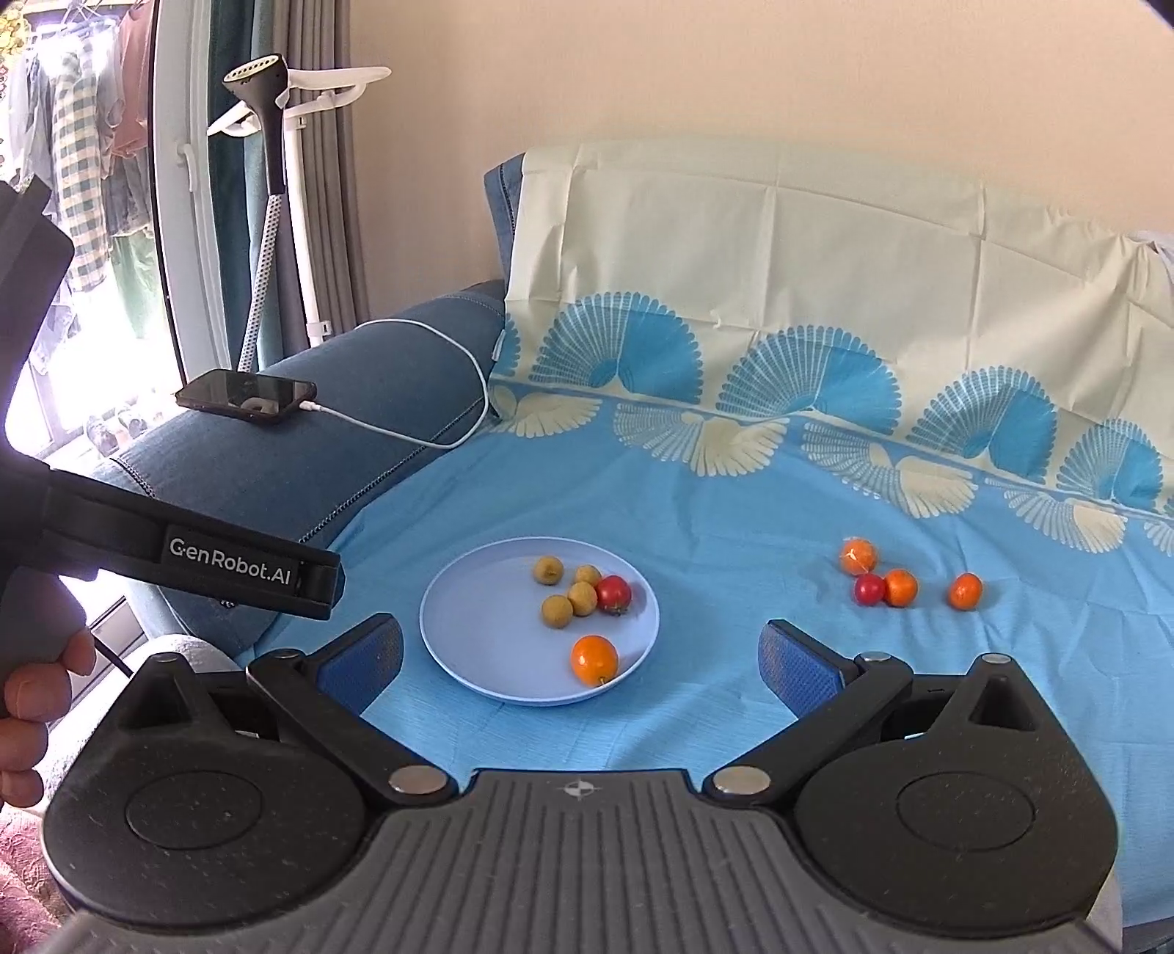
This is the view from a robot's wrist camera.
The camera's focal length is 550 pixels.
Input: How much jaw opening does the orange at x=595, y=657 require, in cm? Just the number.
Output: 3.5
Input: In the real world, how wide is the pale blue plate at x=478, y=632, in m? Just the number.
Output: 0.195
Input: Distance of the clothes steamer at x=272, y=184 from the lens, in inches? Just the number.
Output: 28.1
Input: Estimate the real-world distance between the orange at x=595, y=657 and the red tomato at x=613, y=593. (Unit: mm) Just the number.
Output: 79
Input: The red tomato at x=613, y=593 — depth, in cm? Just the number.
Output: 45.8
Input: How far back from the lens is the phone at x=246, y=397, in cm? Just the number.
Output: 46.6
